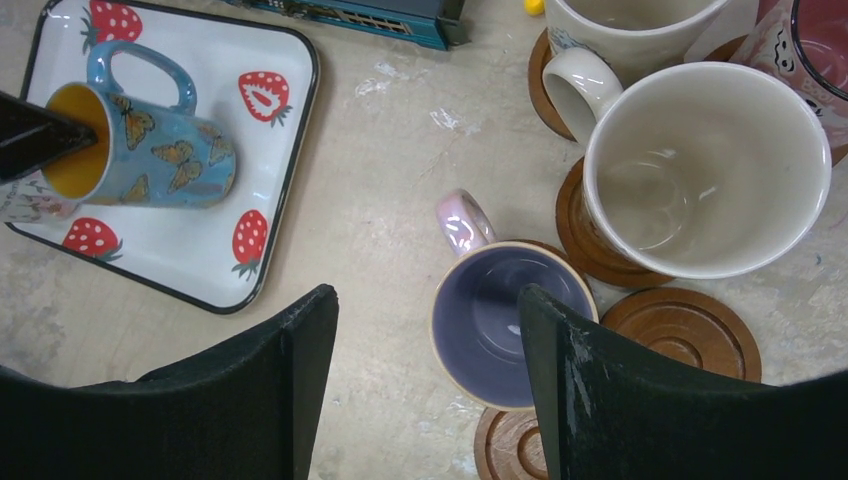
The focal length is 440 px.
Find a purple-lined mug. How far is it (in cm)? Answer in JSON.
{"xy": [463, 317], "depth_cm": 27.3}
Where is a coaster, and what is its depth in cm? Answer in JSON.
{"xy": [672, 319], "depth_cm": 30.6}
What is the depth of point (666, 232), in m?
0.308
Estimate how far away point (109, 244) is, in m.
0.447
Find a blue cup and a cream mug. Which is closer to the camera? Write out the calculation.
Blue cup: at (157, 162), depth: about 32.8 cm
Cream mug: at (708, 160), depth: about 24.6 cm
Compare the depths: 24.6 < 32.8
Closer to the camera: cream mug
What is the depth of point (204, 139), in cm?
36.6
